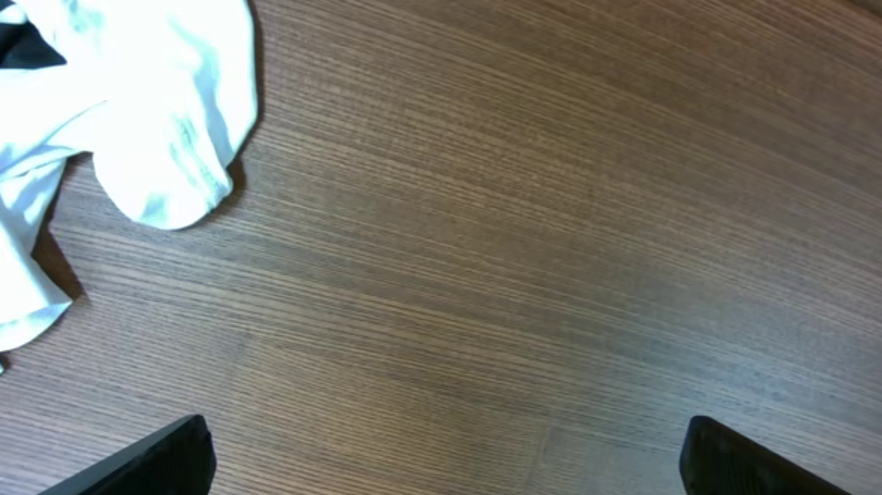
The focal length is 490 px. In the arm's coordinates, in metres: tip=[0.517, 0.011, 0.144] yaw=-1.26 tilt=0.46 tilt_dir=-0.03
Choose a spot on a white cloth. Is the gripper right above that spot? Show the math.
White cloth: pixel (146, 102)
Where the gripper would land: (401, 325)
Gap right in the image ≈ -0.113 m
Gap up in the image ≈ 0.102 m
Image right, in the arm's axes = (cos(yaw), sin(yaw)) = (cos(-1.26), sin(-1.26)) = (0.306, -0.952)
Image up, in the arm's axes = (-sin(yaw), cos(yaw)) = (0.952, 0.306)
Move = gap right × image right + gap up × image up = -0.113 × (0.306, -0.952) + 0.102 × (0.952, 0.306) = (0.063, 0.139) m
New position = tip + move = (0.517, 0.011) + (0.063, 0.139) = (0.580, 0.150) m
Length of the move = √(0.063² + 0.139²) = 0.153 m
Lined up (within 0.02 m)? 0.153 ≥ 0.02, so no
